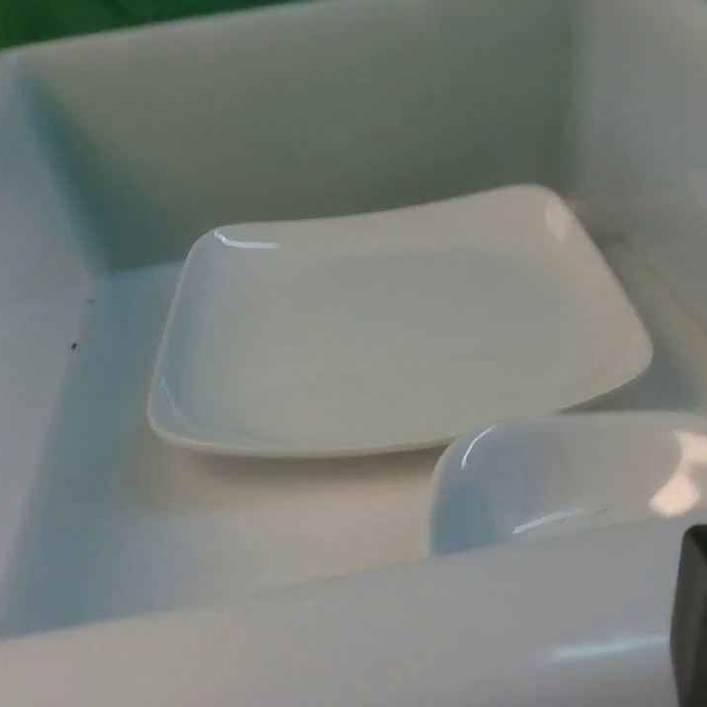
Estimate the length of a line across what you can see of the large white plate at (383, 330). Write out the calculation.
True size ≈ 24.6 cm
Opposite edges: (158, 360), (623, 295)
Size in the image = √((623 - 158)² + (360 - 295)²) = 470 px
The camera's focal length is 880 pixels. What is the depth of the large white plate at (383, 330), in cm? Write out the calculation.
Distance from the camera = focal length × true size / size in the image = 880 × 24.6 / 470 = 46.1 cm
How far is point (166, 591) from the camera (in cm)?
34.3
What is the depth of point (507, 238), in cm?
53.5
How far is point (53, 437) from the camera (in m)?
0.428
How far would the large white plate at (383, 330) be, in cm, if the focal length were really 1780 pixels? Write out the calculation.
Distance from the camera = focal length × true size / size in the image = 1780 × 24.6 / 470 = 93.2 cm
